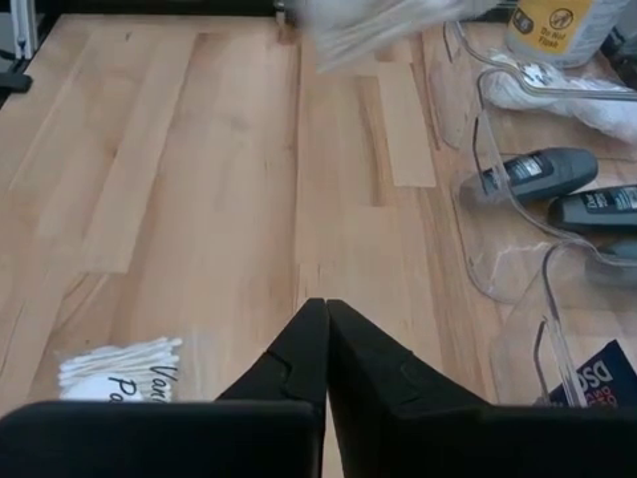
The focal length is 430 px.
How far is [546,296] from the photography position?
241 millimetres

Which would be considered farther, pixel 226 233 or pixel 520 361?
pixel 226 233

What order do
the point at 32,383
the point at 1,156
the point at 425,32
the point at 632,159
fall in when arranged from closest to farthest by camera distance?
the point at 32,383 → the point at 1,156 → the point at 632,159 → the point at 425,32

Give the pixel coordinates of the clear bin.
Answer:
(494, 266)

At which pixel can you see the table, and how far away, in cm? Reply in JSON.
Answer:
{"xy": [175, 186], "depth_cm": 40.2}

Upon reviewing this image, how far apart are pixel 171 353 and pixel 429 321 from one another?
0.20 metres

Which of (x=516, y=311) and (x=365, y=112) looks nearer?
(x=516, y=311)

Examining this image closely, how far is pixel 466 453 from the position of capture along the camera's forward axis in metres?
0.04

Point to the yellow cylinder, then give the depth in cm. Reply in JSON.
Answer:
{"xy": [550, 27], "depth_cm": 51.5}

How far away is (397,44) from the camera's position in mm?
561

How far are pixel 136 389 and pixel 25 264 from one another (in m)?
0.16

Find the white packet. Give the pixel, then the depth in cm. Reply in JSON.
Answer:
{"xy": [122, 369], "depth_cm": 28.1}

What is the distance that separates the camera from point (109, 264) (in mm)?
348

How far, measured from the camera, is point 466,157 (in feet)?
1.47

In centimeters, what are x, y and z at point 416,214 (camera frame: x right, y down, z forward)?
(8.8, -2.2, 39.9)

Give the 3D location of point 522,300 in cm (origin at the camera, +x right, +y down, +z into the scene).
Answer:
(16.3, 5.0, 35.5)

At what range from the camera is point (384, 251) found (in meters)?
0.37

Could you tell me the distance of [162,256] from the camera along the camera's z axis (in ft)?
1.17

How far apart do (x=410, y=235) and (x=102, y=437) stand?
36.7 cm

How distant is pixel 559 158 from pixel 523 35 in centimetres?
24.2

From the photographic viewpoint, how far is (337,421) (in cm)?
8.8
